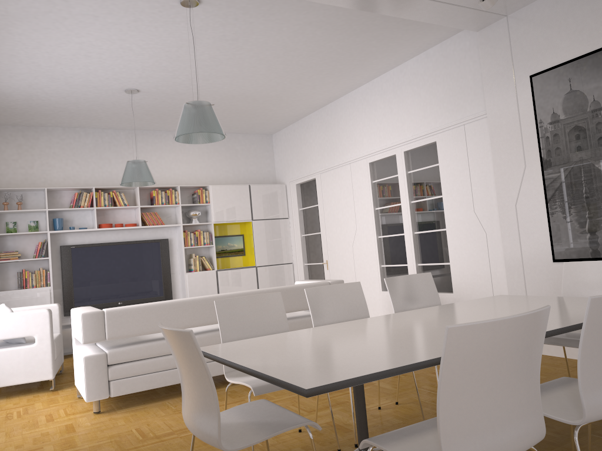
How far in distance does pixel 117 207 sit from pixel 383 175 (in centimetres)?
416

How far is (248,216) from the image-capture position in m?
9.26

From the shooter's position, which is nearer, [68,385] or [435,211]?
[68,385]

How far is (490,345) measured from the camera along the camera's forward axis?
5.22ft

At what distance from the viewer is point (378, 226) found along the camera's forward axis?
743 centimetres

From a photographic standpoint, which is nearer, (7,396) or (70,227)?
(7,396)

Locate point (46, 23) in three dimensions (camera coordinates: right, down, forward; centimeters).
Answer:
(-236, -177, 483)

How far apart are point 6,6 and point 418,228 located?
16.5 ft

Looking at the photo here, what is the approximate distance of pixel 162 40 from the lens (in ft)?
17.8

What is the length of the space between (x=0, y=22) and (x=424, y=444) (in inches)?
196

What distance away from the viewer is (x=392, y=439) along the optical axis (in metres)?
1.88

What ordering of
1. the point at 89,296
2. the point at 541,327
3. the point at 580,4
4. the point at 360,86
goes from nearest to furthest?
the point at 541,327, the point at 580,4, the point at 360,86, the point at 89,296

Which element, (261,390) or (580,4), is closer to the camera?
(261,390)

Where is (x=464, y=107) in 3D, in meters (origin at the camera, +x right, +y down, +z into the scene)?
(1.85, -1.22, 5.90)

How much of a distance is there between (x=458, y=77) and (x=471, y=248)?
1962 millimetres

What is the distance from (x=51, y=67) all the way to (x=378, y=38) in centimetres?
370

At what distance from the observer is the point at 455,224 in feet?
20.0

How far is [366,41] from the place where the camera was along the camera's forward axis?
593 cm

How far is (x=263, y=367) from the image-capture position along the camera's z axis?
215 cm

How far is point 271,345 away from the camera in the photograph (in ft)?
8.69

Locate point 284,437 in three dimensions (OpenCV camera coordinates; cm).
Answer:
(-10, 144, 336)

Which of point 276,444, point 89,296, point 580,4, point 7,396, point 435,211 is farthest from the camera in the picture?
point 89,296

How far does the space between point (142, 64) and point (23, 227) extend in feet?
11.5
